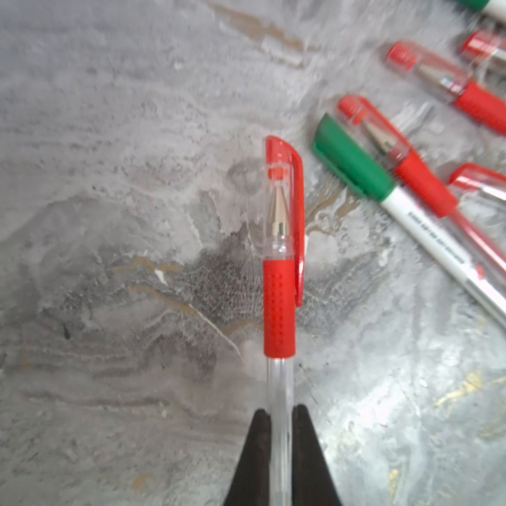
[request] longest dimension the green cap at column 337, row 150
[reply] Approximately 4.0 cm.
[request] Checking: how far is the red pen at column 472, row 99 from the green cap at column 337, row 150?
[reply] Approximately 6.6 cm.
